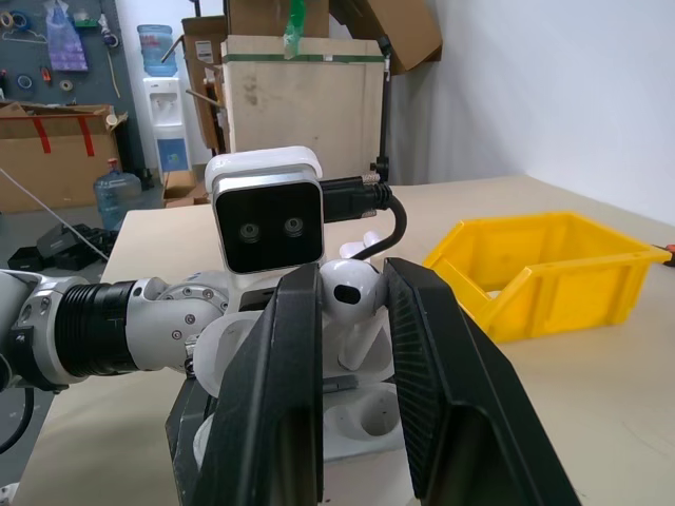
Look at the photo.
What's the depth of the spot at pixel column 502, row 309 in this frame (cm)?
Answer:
Estimated at 34.2 cm.
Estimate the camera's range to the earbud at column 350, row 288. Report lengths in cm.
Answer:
Around 9.7 cm.
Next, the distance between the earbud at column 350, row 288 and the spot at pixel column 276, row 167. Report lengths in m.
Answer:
It's about 0.077 m.
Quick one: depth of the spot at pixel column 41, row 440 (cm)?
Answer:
26.5 cm from the camera.
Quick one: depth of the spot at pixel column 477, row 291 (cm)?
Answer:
Roughly 37.3 cm.
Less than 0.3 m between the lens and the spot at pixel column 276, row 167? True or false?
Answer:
true
